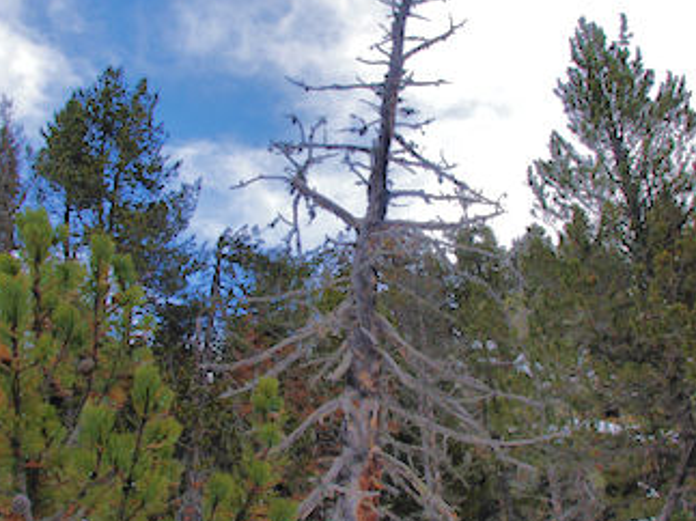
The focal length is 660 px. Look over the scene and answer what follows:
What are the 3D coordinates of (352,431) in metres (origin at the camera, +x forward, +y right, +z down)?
(6.69, 0.05, 1.74)

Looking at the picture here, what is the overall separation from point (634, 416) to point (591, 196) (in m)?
3.53

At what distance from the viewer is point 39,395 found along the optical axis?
7.61 ft

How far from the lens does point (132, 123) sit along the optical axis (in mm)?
15804

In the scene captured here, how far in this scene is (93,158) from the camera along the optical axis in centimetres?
1530

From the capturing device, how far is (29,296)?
2309 millimetres

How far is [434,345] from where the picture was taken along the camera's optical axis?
55.5ft

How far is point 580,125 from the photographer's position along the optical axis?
11.1 m

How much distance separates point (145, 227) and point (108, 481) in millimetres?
13273

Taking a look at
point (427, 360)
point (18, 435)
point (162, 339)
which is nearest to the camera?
point (18, 435)

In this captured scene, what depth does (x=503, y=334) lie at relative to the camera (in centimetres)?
1273

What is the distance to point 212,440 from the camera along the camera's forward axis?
51.2 ft

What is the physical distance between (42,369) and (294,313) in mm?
10904

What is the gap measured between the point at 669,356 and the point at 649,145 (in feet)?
11.6

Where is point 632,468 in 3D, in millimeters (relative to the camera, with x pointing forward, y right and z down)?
(9923, 4343, 3171)

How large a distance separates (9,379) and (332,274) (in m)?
5.45

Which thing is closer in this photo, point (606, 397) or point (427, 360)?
point (427, 360)

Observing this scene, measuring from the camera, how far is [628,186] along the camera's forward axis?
33.7 ft

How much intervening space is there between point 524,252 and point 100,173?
383 inches

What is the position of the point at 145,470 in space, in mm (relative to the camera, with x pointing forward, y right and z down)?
(2258, -690, 717)

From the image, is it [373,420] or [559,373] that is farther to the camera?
[559,373]

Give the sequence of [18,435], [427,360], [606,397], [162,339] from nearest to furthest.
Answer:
[18,435]
[427,360]
[606,397]
[162,339]

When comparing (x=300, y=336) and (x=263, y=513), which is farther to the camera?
(x=300, y=336)
